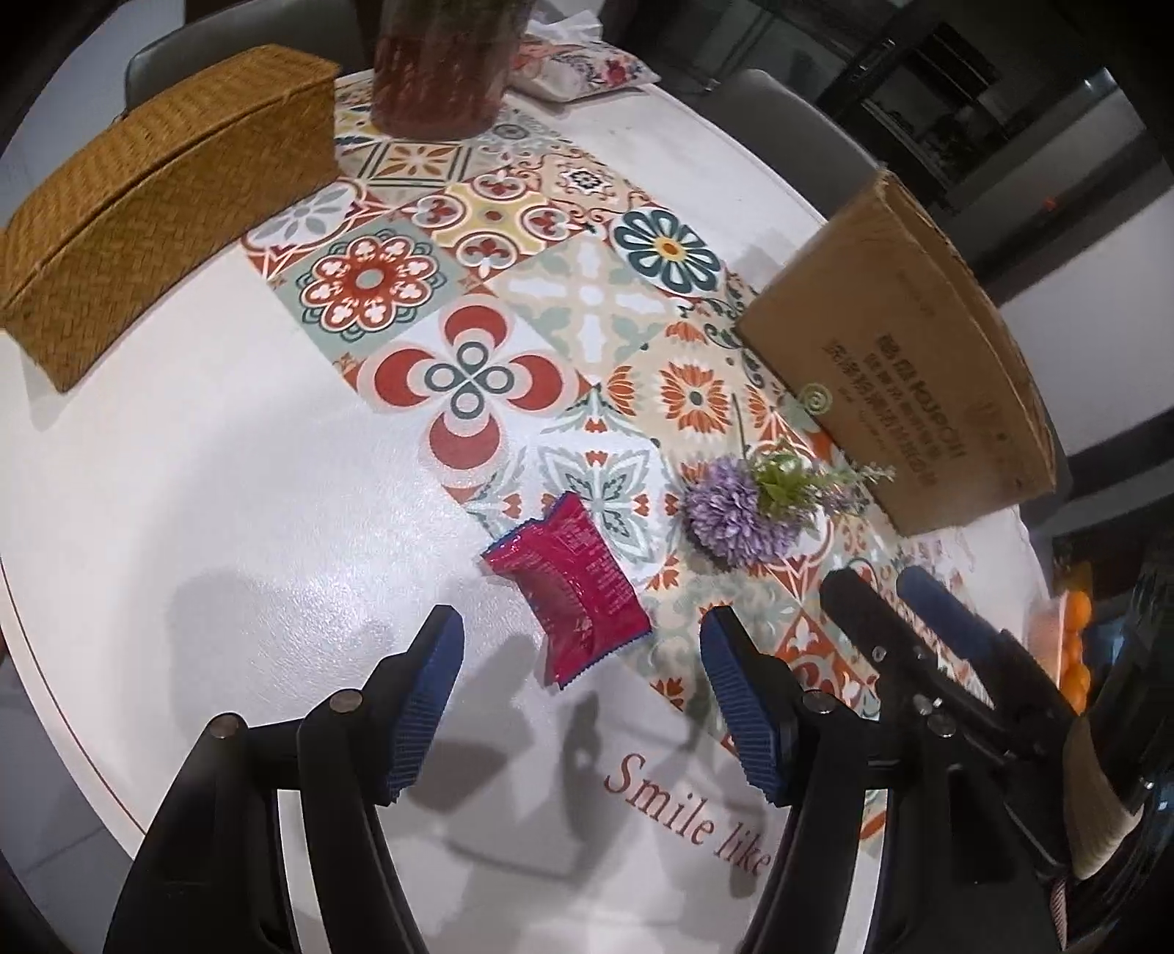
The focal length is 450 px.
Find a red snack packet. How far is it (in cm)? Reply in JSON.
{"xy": [569, 584], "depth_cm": 18.5}
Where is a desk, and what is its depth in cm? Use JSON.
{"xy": [221, 478], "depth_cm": 16.6}
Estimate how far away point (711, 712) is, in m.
0.217
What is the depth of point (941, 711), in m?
0.074
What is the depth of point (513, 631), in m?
0.197
